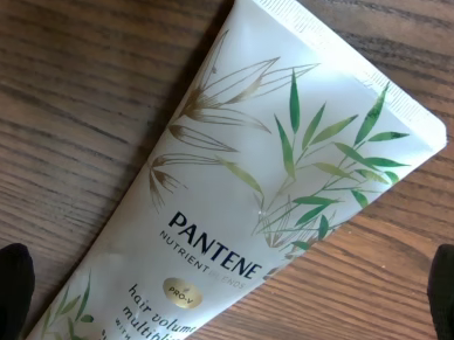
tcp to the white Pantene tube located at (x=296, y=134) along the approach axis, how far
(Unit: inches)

Depth-wise, along the approach, the white Pantene tube located at (x=296, y=134) lies in front of the fingers by 1.0 inches.

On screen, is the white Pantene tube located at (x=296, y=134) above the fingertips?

Yes.

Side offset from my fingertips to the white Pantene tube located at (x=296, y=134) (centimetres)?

The horizontal offset in the image from the tool tip to the white Pantene tube located at (x=296, y=134) is 2.2 centimetres to the right.

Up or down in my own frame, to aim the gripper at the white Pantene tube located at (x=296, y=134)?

For pointing at the white Pantene tube located at (x=296, y=134), the required vertical shift in the gripper frame is up.

